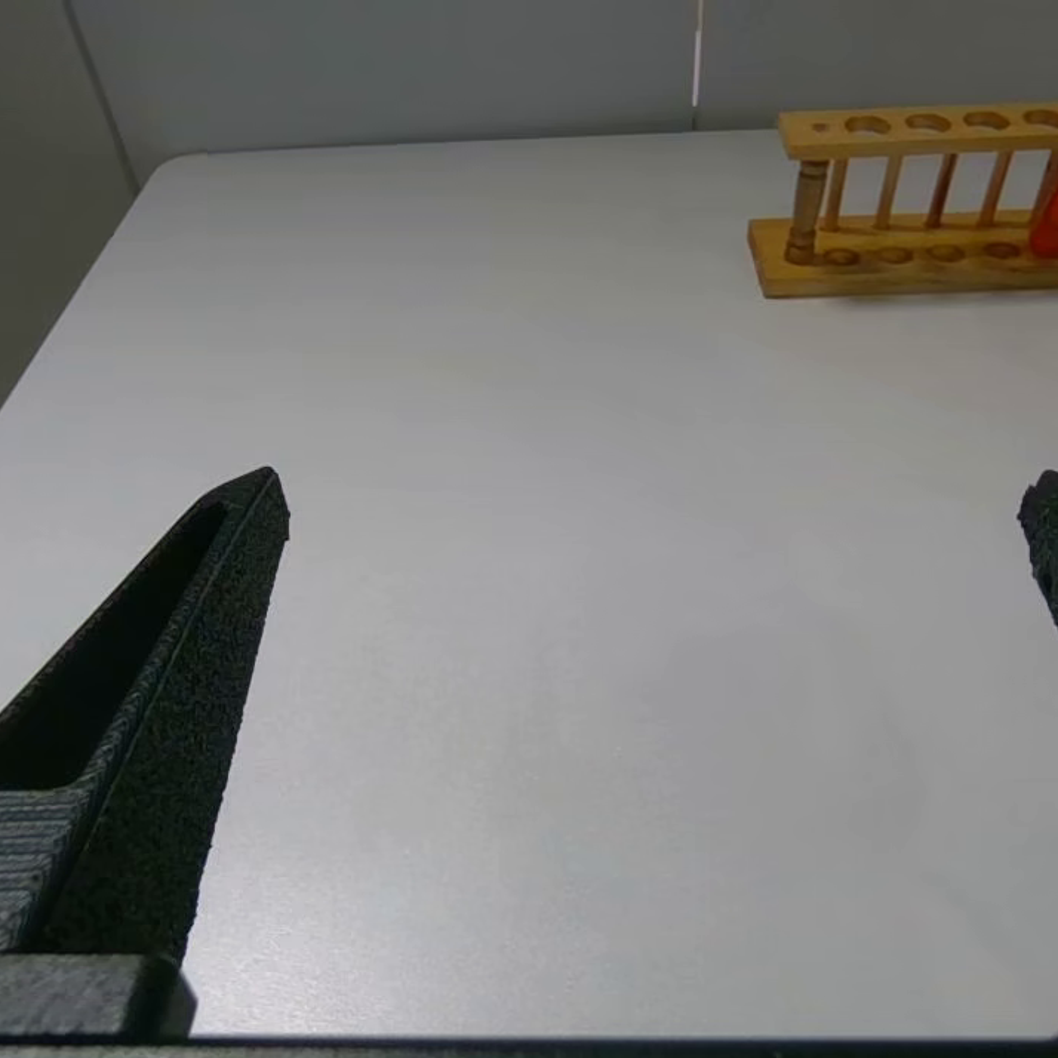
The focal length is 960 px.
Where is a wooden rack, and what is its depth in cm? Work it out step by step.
Pixel: (827, 254)
Opposite edges: (1004, 104), (1011, 287)
Size in the image = sqrt((1011 - 1004)^2 + (287 - 104)^2) = 183 px
Physical size: about 9.4 cm
Distance from the camera = focal length * physical size / size in the image = 960 * 9.4 / 183 = 49.3 cm
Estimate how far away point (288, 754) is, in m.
0.33
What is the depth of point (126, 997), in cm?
6.1
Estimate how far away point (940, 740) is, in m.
0.32
